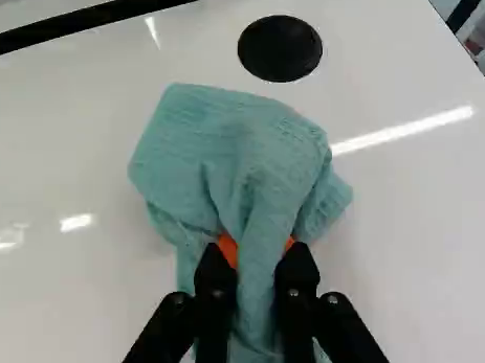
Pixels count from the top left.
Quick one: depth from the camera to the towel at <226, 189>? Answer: 14.8 cm
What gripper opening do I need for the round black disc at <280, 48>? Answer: 8.9 cm
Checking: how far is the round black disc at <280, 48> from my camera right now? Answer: 26.6 cm
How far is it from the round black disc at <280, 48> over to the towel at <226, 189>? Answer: 19.8 cm
